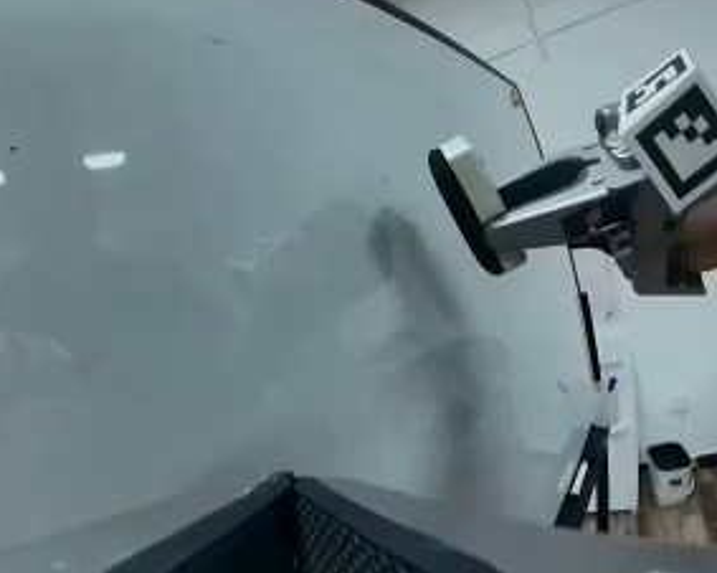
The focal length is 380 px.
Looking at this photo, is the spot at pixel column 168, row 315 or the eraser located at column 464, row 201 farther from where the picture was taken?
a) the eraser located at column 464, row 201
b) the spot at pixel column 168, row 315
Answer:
a)
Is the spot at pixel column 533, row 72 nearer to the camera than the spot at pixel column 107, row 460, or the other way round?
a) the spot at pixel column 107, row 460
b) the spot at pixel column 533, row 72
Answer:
a)
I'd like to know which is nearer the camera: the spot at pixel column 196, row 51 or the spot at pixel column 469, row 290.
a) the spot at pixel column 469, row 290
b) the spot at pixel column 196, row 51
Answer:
b)
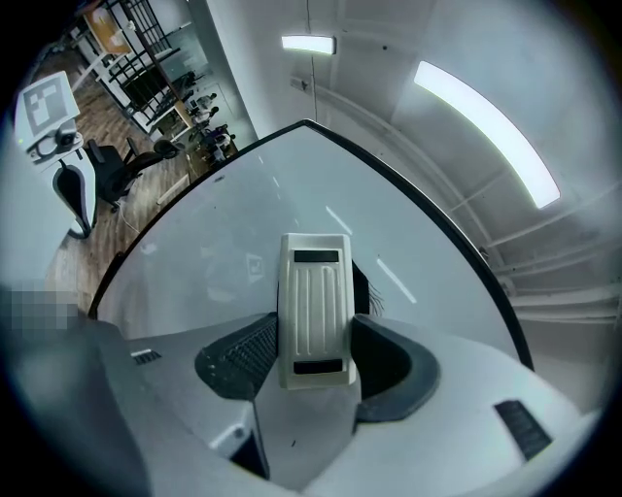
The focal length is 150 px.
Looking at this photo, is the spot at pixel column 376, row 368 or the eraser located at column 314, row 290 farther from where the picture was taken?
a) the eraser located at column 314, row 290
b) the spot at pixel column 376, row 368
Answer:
a)
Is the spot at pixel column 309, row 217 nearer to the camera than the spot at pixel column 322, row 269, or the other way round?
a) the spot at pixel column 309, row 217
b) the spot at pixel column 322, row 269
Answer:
b)
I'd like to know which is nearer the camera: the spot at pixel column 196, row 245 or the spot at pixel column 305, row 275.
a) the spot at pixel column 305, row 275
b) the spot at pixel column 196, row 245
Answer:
a)
